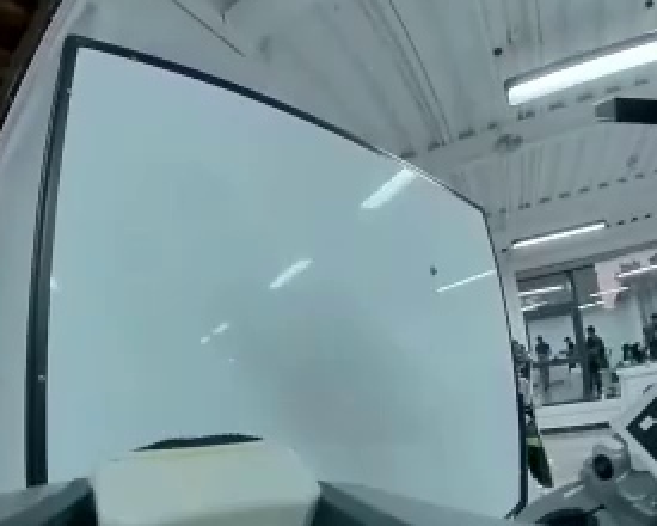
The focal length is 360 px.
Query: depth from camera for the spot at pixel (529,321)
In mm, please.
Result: It's 4528 mm away.
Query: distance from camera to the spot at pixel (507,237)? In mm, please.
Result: About 4320 mm from the camera.
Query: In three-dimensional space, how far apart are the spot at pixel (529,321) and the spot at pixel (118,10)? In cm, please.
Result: Approximately 499.3 cm.
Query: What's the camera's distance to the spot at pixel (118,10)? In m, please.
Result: Close to 1.129 m.
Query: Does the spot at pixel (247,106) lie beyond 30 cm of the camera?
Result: yes
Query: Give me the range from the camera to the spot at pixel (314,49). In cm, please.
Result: Somewhere near 191.6 cm.
